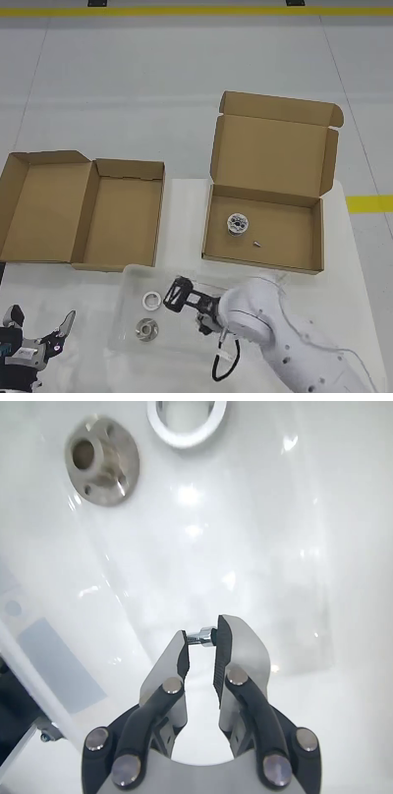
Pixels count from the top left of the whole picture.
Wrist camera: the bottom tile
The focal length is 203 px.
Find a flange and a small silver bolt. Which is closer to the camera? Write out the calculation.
Flange: at (101, 467), depth ≈ 14.0 cm
Small silver bolt: at (202, 640), depth ≈ 11.5 cm
Depths: 11.5 < 14.0
Closer: small silver bolt
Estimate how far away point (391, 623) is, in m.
0.158
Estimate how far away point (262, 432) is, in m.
0.124
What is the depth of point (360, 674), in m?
0.182
